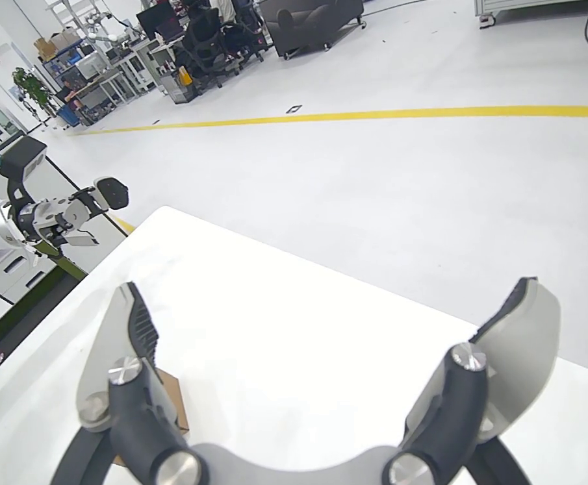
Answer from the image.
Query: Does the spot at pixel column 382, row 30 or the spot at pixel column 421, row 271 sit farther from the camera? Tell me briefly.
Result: Looks like the spot at pixel column 382, row 30.
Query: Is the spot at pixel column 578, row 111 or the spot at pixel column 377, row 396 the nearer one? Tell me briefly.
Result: Pretty sure it's the spot at pixel column 377, row 396.
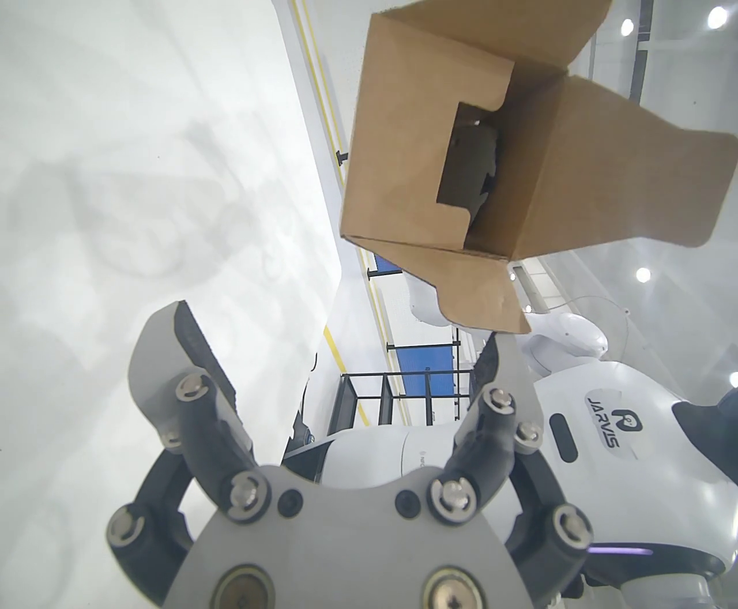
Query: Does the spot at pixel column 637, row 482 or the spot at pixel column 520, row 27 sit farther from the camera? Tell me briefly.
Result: Looks like the spot at pixel column 637, row 482.
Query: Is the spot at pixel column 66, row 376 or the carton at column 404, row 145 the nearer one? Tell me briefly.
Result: Pretty sure it's the carton at column 404, row 145.
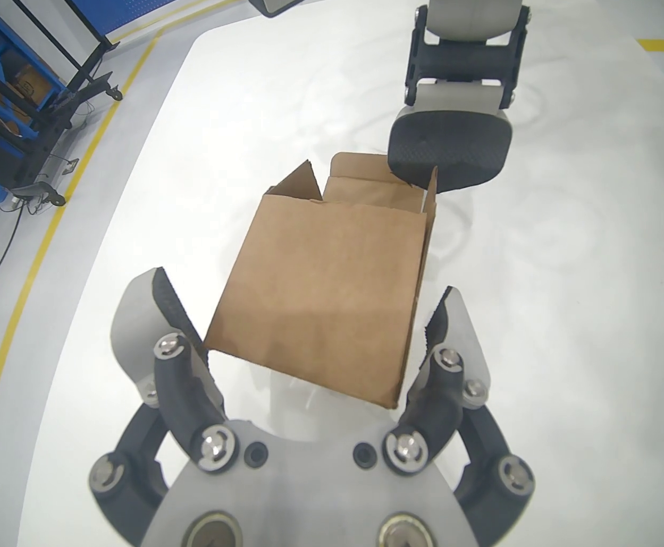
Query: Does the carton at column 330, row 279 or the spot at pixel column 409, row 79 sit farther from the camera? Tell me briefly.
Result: Looks like the spot at pixel column 409, row 79.
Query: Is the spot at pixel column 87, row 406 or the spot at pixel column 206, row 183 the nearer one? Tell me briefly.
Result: Pretty sure it's the spot at pixel column 87, row 406.
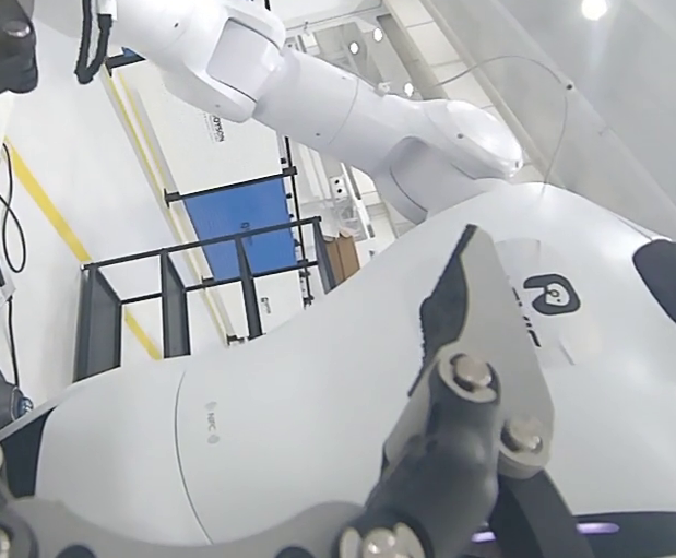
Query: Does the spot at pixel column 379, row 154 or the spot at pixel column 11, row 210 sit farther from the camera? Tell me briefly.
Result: Looks like the spot at pixel column 11, row 210.
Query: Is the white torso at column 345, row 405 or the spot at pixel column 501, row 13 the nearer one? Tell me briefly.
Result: Pretty sure it's the white torso at column 345, row 405.
